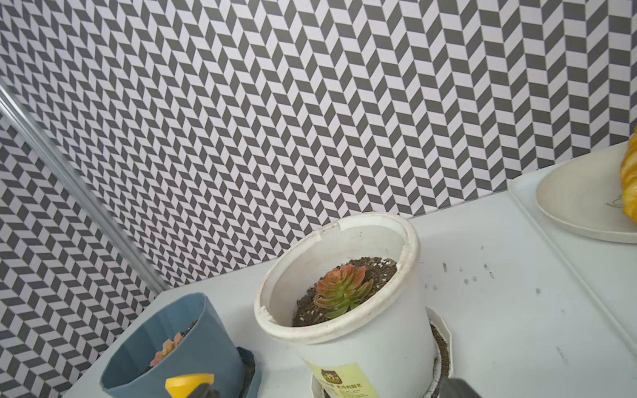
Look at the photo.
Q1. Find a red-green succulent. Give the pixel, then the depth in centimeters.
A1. (x=344, y=291), 27.9 cm

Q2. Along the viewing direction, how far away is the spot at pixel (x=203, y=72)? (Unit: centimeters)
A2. 55.0 cm.

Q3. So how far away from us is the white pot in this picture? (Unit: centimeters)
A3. 22.1 cm.

